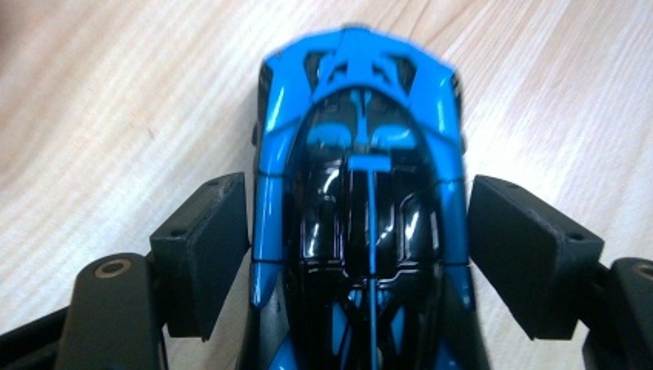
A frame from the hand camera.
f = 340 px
what is distance of the blue toy car at pixel (x=362, y=191) to the camera
Answer in a sentence.
The blue toy car at pixel (x=362, y=191) has a depth from the camera of 7.8 cm.
I need to know which is nearer the camera, the surface at (x=68, y=289) or the surface at (x=71, y=30). Answer in a sentence.
Comparing how far the surface at (x=68, y=289) and the surface at (x=71, y=30) are from the camera, the nearer is the surface at (x=68, y=289).
How far off is the blue toy car at pixel (x=362, y=191) from the surface at (x=338, y=343)? Answer in a sentence.
The 3D distance between the surface at (x=338, y=343) and the blue toy car at pixel (x=362, y=191) comes to 3.4 cm.
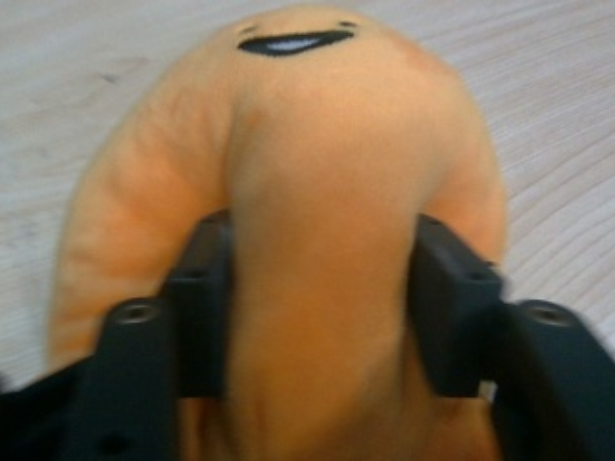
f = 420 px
what is distance of the surface at (x=289, y=419) to the camera
Answer in a sentence.
The surface at (x=289, y=419) has a depth from the camera of 9.0 cm.
I need to know which is nearer the camera, the surface at (x=60, y=79) or the orange plush toy at pixel (x=295, y=193). Answer in a sentence.
Comparing how far the surface at (x=60, y=79) and the orange plush toy at pixel (x=295, y=193) are from the camera, the nearer is the orange plush toy at pixel (x=295, y=193).
How far off is the surface at (x=270, y=262) from the orange plush toy at pixel (x=295, y=193)? Answer in a sentence.
The 3D distance between the orange plush toy at pixel (x=295, y=193) and the surface at (x=270, y=262) comes to 1.7 cm.
